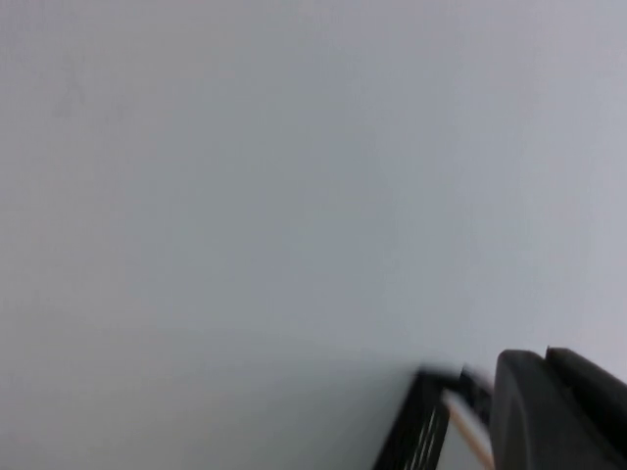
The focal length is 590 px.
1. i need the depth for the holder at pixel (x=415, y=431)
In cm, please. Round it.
It's 57cm away.
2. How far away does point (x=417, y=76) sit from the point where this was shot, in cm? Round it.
Depth: 55cm.
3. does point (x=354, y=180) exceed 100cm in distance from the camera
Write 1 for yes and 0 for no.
0
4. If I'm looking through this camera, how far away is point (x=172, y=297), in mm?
The camera is 565mm from point (x=172, y=297).
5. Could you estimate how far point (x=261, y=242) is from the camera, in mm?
Looks like 564mm.
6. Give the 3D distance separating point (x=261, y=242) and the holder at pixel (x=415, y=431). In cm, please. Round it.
approx 23cm
